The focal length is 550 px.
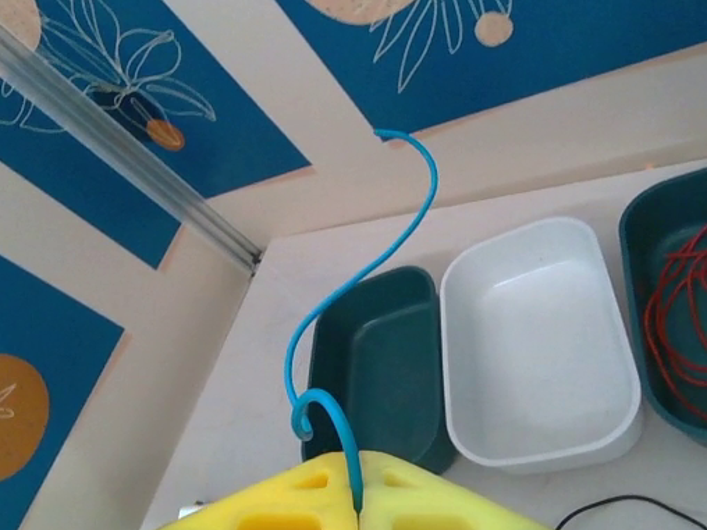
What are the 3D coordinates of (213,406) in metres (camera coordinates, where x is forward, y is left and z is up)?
(0.803, 0.208, -0.211)

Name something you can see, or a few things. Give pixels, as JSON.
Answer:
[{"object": "thin blue cable", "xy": [288, 363]}]

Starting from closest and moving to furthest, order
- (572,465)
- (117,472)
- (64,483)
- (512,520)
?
(512,520) → (572,465) → (64,483) → (117,472)

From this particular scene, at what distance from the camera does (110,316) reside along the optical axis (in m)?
0.81

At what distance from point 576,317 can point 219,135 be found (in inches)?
21.07

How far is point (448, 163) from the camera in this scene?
2.301 ft

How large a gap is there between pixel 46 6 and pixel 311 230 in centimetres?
47.2

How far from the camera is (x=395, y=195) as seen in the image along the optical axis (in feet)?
2.57

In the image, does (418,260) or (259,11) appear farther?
(418,260)

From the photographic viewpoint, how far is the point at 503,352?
0.57 metres

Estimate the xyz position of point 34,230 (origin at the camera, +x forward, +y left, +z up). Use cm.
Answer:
(74.6, 43.8, 4.8)

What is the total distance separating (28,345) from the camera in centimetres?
71.8

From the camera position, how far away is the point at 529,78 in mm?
568

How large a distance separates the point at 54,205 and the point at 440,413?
0.61 m

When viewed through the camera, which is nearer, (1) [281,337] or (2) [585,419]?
(2) [585,419]

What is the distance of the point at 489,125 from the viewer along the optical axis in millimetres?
635

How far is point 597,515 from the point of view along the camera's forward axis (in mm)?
431

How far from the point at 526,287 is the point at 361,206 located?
312mm
